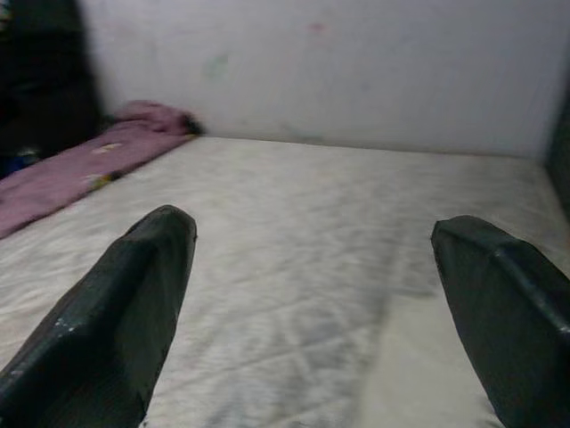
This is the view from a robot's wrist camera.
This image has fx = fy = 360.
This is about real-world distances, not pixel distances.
(1) Distance of pixel (108, 288) relative to pixel (507, 218)? No need to be exact.
Solution: Around 95 centimetres.
(2) Say which is nearer to the lens: pixel (532, 65) or pixel (180, 244).
Solution: Pixel (180, 244) is closest.
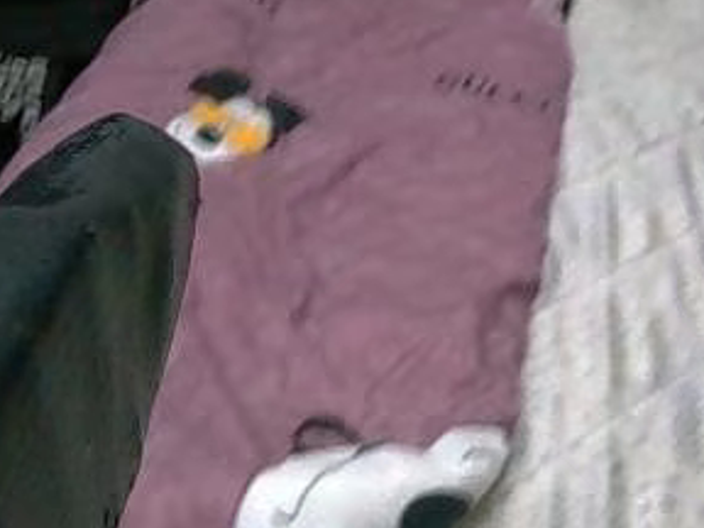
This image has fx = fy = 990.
(3) Distance of pixel (421, 143) relative to pixel (309, 94)? No need to be exact.
Solution: Around 12 centimetres.
(4) Say which is nearer to the lens: pixel (182, 399) or pixel (47, 108).
Solution: Pixel (182, 399) is closest.
